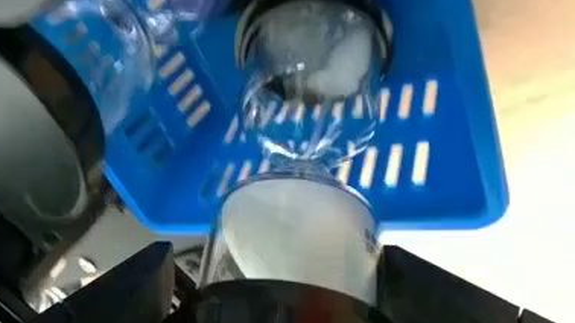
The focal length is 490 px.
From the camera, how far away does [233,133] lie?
0.599ft

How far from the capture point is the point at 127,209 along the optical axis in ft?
0.73

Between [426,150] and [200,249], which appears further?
[200,249]

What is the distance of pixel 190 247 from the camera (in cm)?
22.9

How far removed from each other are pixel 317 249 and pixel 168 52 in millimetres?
109

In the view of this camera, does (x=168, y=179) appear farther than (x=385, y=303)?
Yes

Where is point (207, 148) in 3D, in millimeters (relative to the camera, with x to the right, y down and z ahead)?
(-30, -5, 181)

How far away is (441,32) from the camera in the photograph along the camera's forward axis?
149mm

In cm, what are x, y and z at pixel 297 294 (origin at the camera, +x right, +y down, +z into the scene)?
(0.1, 2.1, 7.7)

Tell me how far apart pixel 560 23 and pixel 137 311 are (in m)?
0.13

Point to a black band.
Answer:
[288, 313]

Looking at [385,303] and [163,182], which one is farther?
[163,182]

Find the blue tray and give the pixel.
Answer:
(451,81)

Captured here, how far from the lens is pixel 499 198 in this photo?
111 millimetres

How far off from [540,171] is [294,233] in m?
0.12

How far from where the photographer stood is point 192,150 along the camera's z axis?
0.600 feet

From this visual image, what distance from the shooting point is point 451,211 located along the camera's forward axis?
118mm

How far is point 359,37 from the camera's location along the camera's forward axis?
0.450 feet

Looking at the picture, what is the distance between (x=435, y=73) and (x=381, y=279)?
0.264 feet
